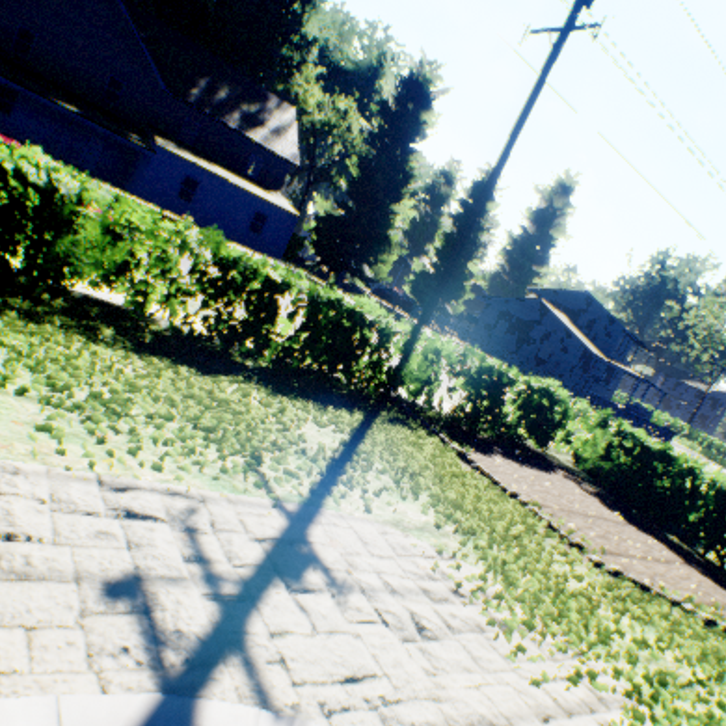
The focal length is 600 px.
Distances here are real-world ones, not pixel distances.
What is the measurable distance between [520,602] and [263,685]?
357cm

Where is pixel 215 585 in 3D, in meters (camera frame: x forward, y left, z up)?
(4.26, 1.05, -1.60)

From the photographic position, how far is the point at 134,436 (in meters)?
5.92

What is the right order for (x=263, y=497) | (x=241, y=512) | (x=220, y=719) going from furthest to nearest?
1. (x=263, y=497)
2. (x=241, y=512)
3. (x=220, y=719)

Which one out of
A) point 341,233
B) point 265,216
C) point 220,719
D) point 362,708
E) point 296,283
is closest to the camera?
point 220,719

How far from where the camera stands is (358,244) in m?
41.1

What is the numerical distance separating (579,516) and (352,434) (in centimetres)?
509

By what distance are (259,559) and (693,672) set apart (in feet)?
16.8

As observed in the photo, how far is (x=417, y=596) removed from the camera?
5.36 meters

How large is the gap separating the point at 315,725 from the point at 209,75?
4897cm

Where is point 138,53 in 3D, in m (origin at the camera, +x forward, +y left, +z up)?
(40.33, 14.09, 19.53)

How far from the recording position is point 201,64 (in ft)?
149

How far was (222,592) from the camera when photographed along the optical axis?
421 centimetres

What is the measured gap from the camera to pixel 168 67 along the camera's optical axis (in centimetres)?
4271

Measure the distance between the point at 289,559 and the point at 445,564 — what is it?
6.70 feet

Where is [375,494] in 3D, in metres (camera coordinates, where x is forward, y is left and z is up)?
(7.34, -0.16, -1.65)

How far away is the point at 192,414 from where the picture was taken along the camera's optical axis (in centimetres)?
715

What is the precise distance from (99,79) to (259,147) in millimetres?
10848

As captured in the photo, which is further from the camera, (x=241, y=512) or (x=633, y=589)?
(x=633, y=589)

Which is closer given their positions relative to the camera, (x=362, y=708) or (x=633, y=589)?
(x=362, y=708)

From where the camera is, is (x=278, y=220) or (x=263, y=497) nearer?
(x=263, y=497)

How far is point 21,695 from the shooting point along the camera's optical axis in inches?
112

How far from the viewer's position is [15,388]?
5.95m
